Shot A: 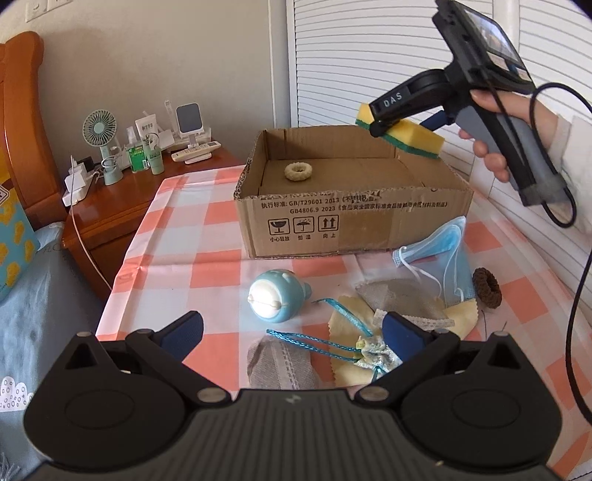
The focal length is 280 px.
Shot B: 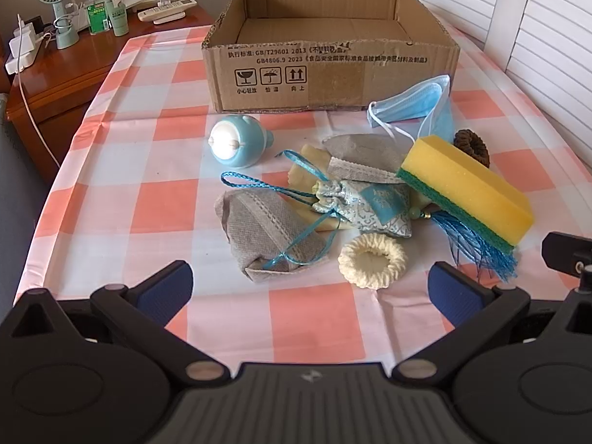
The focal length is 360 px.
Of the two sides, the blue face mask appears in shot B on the right.
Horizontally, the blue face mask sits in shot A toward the right.
